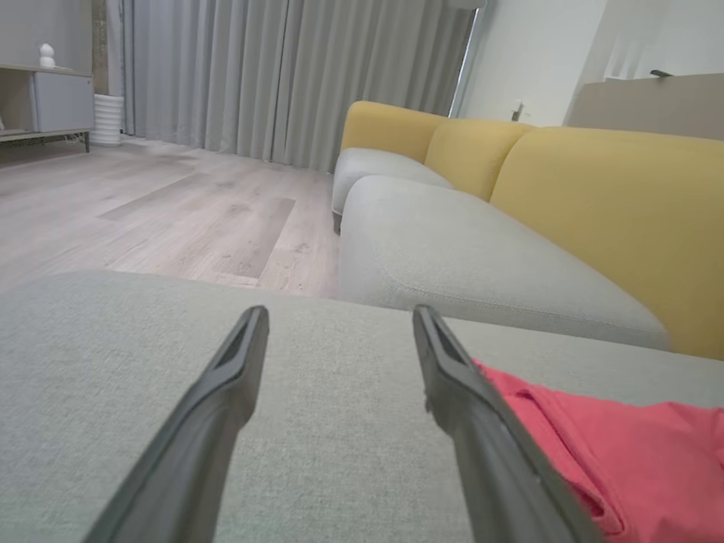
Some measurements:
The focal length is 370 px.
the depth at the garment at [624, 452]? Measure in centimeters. 20.2 centimeters or so.
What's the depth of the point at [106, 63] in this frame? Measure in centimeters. 252.9 centimeters or so.
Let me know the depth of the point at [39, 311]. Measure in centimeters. 28.7 centimeters from the camera.
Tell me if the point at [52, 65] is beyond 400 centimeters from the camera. no
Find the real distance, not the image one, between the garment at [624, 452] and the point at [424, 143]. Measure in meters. Best guess: 2.695 meters.
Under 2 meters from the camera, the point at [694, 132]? yes
